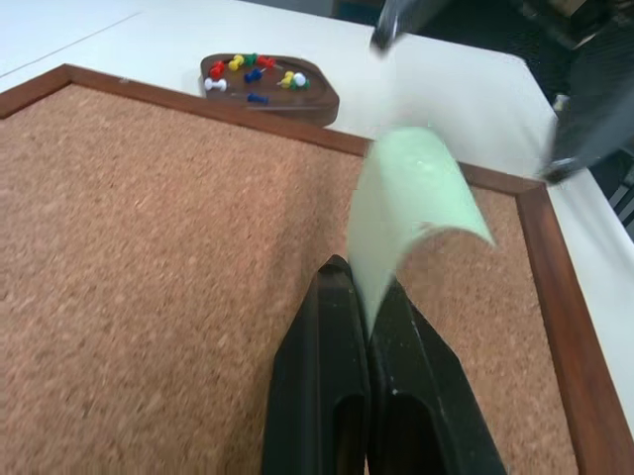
[request] Need depth of the surface at x=291, y=262 from the camera. Give it in mm. Just the number.
[reply] 149
[request] I'm trying to figure out if the tray near x=312, y=104 or the surface at x=583, y=386 is closer to the camera. Which?
[reply] surface at x=583, y=386
[request] Compare the depth of the surface at x=550, y=268 and the surface at x=387, y=306. Which is farther?
[reply] surface at x=550, y=268
